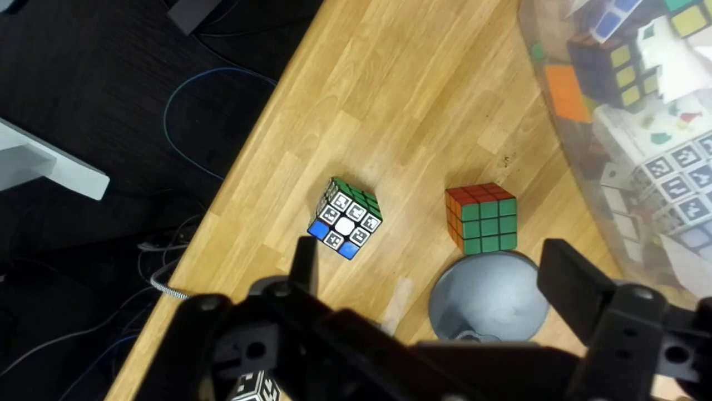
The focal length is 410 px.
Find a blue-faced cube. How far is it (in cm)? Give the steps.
Pixel: (347, 219)
Opposite edges: (318, 205), (372, 233)
Size in pixels = sqrt((372 - 318)**2 + (233 - 205)**2) = 61 px
Actual size ~ 5.9 cm
Distance = focal length * actual size / size in pixels = 410 * 5.9 / 61 = 39.7 cm
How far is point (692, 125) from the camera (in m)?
0.309
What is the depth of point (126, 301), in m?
1.255
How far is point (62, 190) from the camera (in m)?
1.137
